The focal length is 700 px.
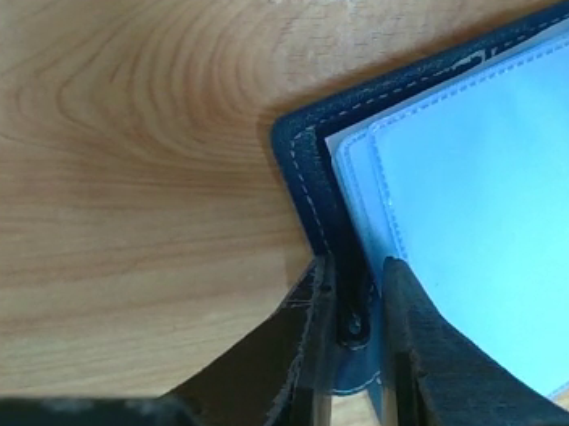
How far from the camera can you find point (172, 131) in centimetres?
13.5

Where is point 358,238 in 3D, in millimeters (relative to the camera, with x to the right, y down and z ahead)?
(16, 5, 146)

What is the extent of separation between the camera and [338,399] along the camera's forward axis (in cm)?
17.8

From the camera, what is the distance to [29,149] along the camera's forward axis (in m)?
0.131

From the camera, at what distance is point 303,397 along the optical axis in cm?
7.9

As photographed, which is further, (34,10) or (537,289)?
(537,289)

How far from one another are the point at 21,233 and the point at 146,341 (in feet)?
0.118

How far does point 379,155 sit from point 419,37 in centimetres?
2.5

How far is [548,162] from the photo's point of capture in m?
0.147

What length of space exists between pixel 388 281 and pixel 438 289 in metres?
0.030

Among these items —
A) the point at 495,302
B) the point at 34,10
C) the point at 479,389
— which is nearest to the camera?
the point at 479,389

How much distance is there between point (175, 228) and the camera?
145 millimetres

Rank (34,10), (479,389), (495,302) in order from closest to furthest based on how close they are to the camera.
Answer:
(479,389) < (34,10) < (495,302)

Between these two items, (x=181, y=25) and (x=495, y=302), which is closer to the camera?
(x=181, y=25)

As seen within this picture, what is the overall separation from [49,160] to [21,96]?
13 mm

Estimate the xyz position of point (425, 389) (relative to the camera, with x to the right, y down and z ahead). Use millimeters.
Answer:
(16, 20, 80)

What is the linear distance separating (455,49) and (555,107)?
26 mm

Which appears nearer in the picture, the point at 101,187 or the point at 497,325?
the point at 101,187

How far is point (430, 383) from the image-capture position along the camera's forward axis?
0.082 m

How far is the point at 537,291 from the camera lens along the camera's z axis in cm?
16.1

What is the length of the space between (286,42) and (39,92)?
0.146 ft

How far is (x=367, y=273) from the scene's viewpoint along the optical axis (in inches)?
5.91

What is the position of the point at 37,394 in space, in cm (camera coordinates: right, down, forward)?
(-5.3, 4.0, 16.0)
